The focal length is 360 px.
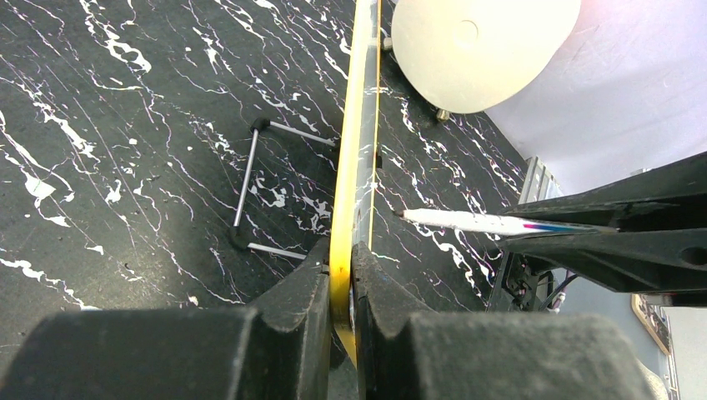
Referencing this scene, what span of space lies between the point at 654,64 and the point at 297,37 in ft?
1.97

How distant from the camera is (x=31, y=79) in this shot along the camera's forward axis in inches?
11.60

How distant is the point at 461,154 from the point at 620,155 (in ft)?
1.19

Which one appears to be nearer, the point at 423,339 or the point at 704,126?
the point at 423,339

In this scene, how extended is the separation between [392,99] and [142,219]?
41.1cm

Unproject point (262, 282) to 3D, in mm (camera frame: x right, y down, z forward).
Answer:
(-80, 74, 342)

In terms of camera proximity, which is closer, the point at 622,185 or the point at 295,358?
the point at 295,358

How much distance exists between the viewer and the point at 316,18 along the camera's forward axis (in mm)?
548

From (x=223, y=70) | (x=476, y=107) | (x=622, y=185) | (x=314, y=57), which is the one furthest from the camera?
(x=476, y=107)

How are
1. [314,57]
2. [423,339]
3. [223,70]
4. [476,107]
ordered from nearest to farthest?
[423,339]
[223,70]
[314,57]
[476,107]

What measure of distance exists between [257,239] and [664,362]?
96.1cm

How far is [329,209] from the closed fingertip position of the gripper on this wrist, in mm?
275

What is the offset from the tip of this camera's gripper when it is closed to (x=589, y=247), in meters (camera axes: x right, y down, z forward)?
(0.121, 0.004, 0.024)

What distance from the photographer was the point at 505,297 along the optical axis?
1.797 ft

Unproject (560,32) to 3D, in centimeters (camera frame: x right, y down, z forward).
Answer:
(27.5, -22.1, 45.7)

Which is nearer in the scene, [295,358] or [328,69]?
[295,358]

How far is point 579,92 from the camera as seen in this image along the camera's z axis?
0.68 m

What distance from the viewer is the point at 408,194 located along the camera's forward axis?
512 mm

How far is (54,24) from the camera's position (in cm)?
32.3

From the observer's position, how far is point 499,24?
0.48 metres

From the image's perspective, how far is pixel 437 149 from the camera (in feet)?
1.96

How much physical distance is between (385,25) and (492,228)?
0.56m

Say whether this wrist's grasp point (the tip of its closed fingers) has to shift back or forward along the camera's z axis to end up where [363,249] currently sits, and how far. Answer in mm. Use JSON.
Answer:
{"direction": "back", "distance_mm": 24}

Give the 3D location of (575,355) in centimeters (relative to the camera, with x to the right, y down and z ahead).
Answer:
(2.1, 1.4, 3.2)

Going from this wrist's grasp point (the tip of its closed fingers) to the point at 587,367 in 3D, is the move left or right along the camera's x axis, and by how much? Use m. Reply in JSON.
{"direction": "right", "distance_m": 0.024}

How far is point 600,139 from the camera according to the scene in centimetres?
72.0

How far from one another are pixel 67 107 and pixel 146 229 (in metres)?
0.12
